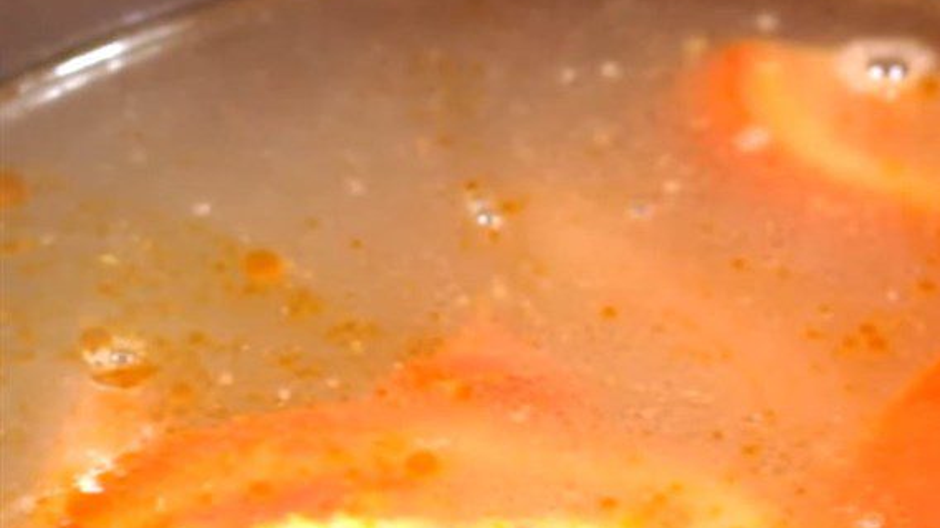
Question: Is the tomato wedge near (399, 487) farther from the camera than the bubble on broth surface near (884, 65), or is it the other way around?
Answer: The more distant is the bubble on broth surface.

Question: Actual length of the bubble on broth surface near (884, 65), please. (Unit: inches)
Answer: My estimate is 0.4 inches.

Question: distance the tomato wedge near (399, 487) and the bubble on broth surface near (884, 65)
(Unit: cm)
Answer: Roughly 8.2 centimeters in a straight line.

